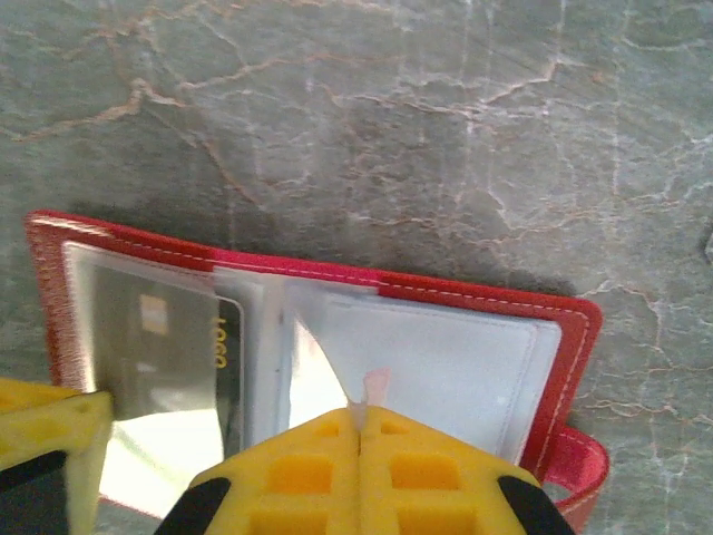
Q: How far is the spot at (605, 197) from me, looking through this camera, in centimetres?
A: 11.2
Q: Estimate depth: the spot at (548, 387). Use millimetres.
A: 124
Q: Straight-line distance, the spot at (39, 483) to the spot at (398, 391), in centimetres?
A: 8.8
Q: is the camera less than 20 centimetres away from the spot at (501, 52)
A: yes
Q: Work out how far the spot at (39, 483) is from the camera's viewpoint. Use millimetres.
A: 93
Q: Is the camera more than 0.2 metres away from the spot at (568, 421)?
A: no
